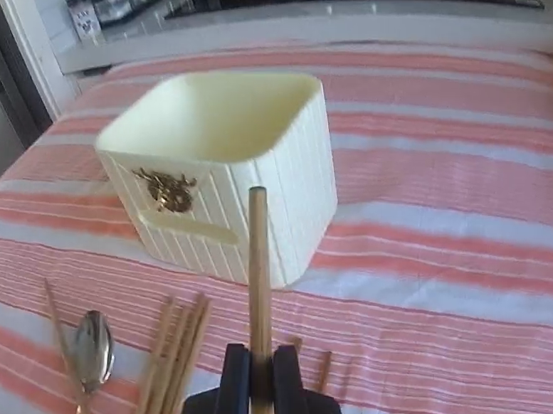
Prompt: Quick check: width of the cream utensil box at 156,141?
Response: 0.181 m.

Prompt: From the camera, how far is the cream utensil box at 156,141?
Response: 0.387 m.

